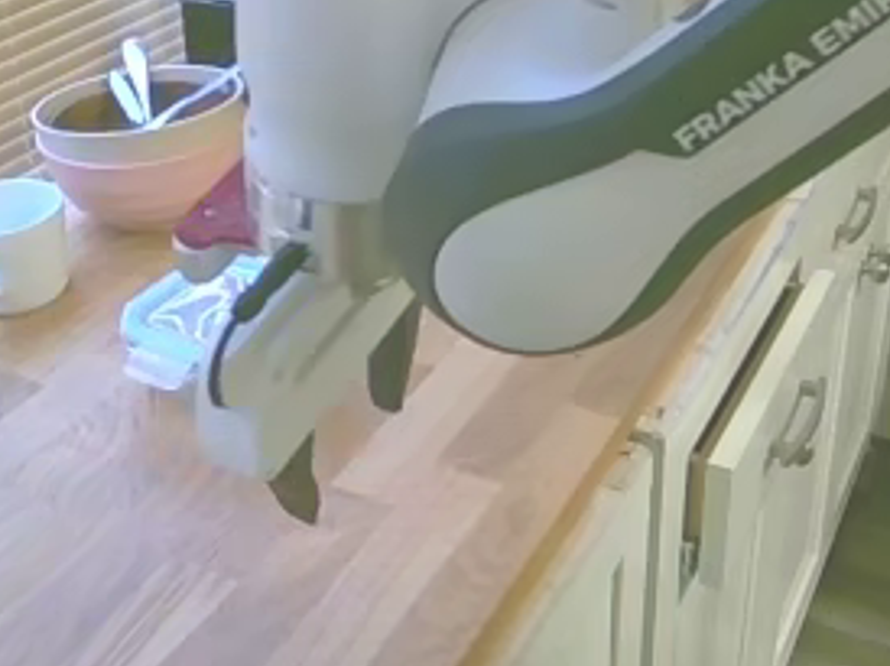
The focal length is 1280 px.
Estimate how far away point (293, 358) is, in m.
0.548
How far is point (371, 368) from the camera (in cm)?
71.5
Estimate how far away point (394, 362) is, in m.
0.700
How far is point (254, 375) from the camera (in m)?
0.528
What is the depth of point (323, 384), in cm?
58.8
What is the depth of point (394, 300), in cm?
63.2
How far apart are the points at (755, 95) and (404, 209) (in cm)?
12.0
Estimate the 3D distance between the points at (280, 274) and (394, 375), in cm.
19.0
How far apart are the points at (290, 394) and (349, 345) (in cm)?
5.1
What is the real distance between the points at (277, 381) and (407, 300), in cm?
14.7
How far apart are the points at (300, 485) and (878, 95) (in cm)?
37.1
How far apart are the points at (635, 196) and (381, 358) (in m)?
0.332
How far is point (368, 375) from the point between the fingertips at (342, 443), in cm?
4.3
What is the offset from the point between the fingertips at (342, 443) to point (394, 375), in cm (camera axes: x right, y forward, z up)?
2.9, 0.8, 3.6
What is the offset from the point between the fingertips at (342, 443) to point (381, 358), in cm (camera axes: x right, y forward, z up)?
2.1, 0.6, 4.5
